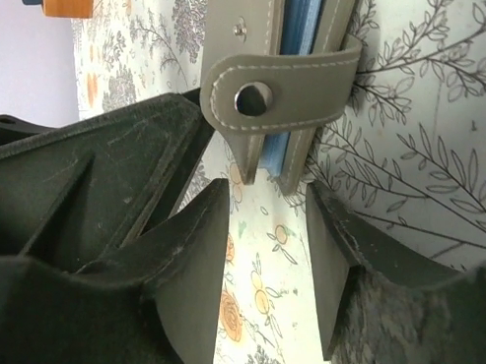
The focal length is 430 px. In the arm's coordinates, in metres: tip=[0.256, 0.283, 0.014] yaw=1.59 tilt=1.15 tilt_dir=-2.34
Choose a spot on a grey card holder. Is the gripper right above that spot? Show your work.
Grey card holder: at (271, 93)
Where the gripper would land: (269, 190)
Offset right in the picture ≈ 0.028 m
Offset up in the picture ≈ 0.035 m
Picture right, in the arm's axes = (cos(yaw), sin(yaw)) = (cos(1.59), sin(1.59)) = (-0.019, 1.000)
Picture up, in the arm's axes = (-sin(yaw), cos(yaw)) = (-1.000, -0.019)
Move = offset right × picture right + offset up × picture up = 0.028 × (-0.019, 1.000) + 0.035 × (-1.000, -0.019) = (-0.036, 0.027) m
Goal = tip + move = (0.256, 0.283) + (-0.036, 0.027) = (0.220, 0.310) m
Distance to move = √((-0.036)² + 0.027²) = 0.045 m
Lined up (within 0.02 m)? 0.045 ≥ 0.02, so no
